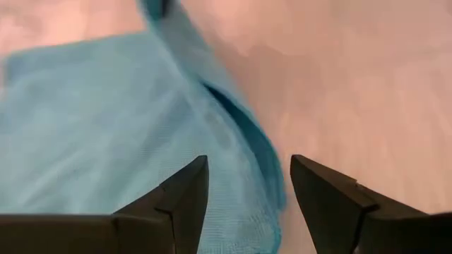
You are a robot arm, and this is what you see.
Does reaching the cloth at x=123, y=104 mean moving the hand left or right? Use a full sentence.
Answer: Horizontally, the cloth at x=123, y=104 is offset from the gripper to the left.
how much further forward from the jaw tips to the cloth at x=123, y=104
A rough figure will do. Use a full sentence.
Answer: The approach depth from the fingertips to the cloth at x=123, y=104 is about 0.11 meters.
